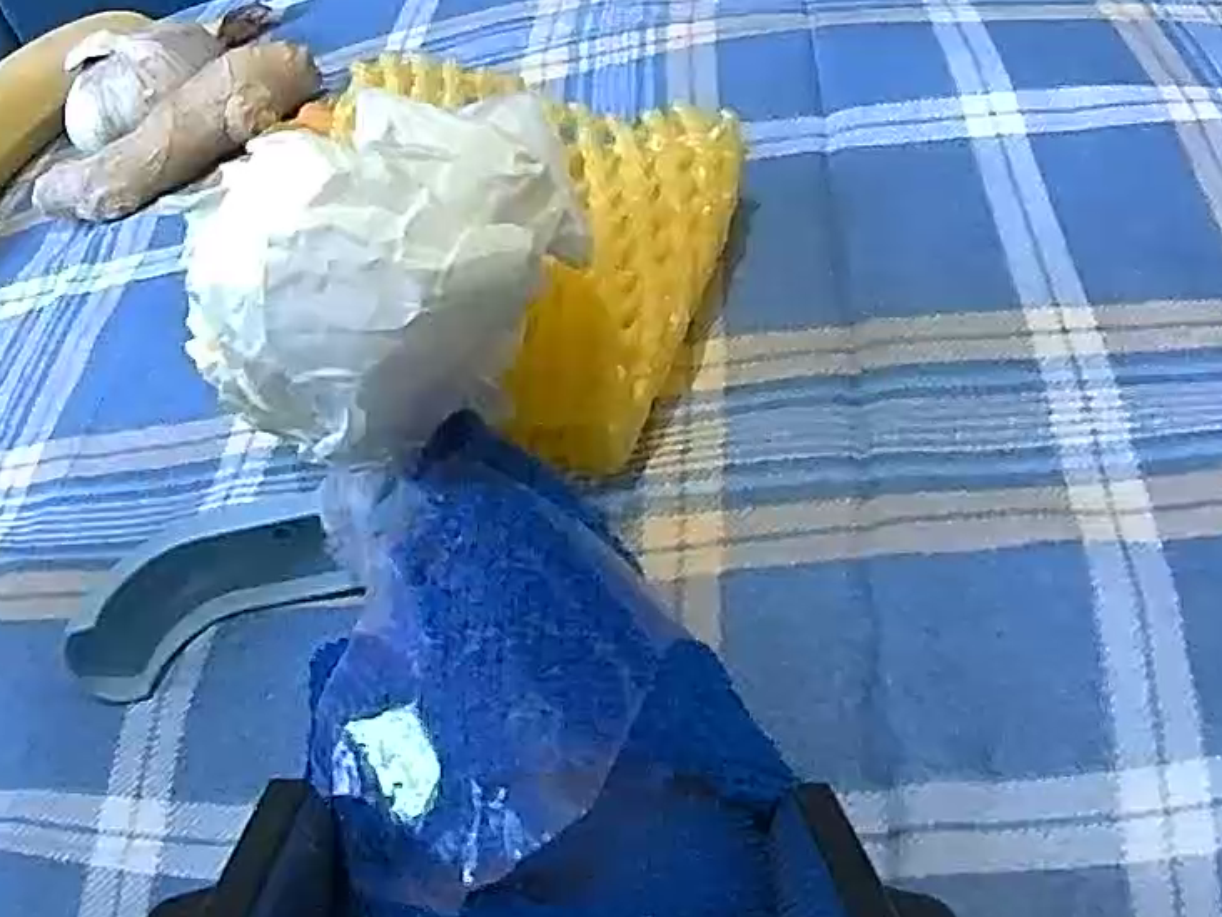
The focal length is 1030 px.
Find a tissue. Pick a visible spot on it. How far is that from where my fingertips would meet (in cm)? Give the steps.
Where the fingertips would meet: at (564, 823), depth: about 12.9 cm
Tissue: at (363, 276), depth: about 12.3 cm
Forward = object depth - fingertip depth = 12.3 - 12.9 = -0.6 cm
Right of the fingertips: about -2.5 cm
Down from the fingertips: about -6.9 cm
Straight-line distance = sqrt(forward^2 + right^2 + down^2) = sqrt((-0.6)^2 + (-2.5)^2 + (-6.9)^2) = 7.4 cm
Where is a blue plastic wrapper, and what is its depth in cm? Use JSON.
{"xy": [548, 780], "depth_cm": 10.9}
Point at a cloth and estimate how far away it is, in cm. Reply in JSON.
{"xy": [1169, 480], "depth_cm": 14.0}
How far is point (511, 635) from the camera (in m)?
0.120
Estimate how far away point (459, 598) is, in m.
0.124
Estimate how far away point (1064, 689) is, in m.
0.127
